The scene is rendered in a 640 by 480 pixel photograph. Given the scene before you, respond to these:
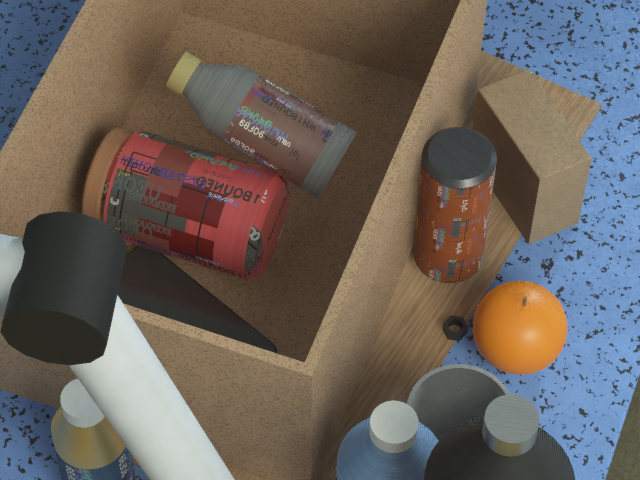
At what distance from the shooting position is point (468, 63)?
1.501 m

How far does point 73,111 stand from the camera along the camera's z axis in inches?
56.81

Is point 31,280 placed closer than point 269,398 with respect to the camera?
Yes

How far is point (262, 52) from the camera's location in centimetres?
160.8

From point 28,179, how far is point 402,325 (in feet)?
0.977

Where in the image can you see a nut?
(457, 322)

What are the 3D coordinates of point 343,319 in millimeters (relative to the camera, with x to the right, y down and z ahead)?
(15, 52, 1303)

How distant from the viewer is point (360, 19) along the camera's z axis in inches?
61.20

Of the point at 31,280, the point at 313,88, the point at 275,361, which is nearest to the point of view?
the point at 31,280

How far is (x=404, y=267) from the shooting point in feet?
4.920

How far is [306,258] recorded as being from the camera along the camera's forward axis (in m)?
1.500

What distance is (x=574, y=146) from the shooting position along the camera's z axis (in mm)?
1454

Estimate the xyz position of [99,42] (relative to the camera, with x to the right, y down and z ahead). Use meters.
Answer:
(-0.162, -0.145, 1.452)

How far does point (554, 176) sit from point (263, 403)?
0.964 feet

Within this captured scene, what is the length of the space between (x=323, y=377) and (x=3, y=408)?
0.271 m

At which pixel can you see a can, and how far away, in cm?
(454,204), 139.9 cm

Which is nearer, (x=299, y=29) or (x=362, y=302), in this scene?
(x=362, y=302)

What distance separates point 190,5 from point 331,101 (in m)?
0.146

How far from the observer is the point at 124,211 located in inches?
56.94
